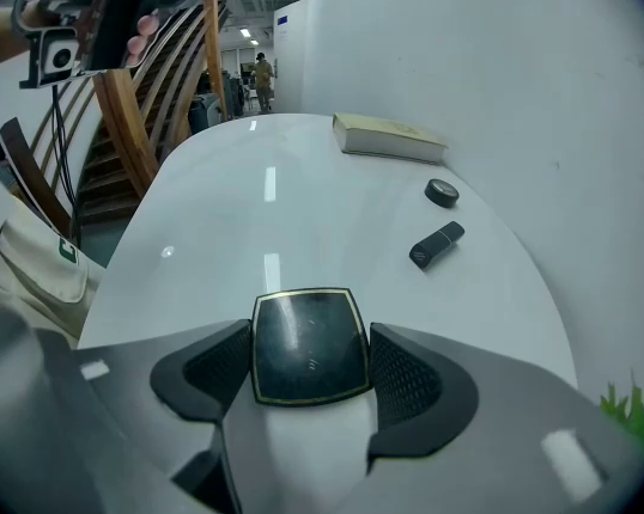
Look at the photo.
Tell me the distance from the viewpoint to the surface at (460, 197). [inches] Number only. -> 10
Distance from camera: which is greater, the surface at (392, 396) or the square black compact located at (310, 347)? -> square black compact located at (310, 347)
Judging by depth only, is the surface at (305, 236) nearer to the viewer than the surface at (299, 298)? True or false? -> false
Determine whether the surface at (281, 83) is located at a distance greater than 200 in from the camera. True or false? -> false
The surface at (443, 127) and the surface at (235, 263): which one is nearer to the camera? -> surface at (235, 263)
